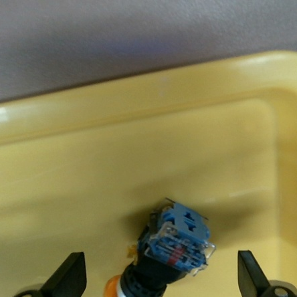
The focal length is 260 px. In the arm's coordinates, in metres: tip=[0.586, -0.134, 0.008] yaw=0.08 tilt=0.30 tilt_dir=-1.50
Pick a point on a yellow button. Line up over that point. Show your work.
Yellow button: at (164, 261)
Where the gripper would land: (161, 255)
Offset right in the picture ≈ 0.003 m
Offset up in the picture ≈ 0.014 m, after correcting for the viewing angle (in raw pixels, the point is below the landing spot)
Picture right, in the arm's axes = (cos(yaw), sin(yaw)) = (cos(0.08), sin(0.08)) = (0.997, 0.080)
Picture up, in the arm's axes = (-sin(yaw), cos(yaw)) = (-0.080, 0.997)
Move = offset right * picture right + offset up * picture up = 0.003 * (0.997, 0.080) + 0.014 * (-0.080, 0.997) = (0.002, 0.014) m
New position = tip + move = (0.586, -0.134) + (0.002, 0.014) = (0.588, -0.120) m
Length of the move = sqrt(0.002^2 + 0.014^2) = 0.014 m
Lined up to begin with (within 0.02 m)? 0.014 < 0.02, so yes
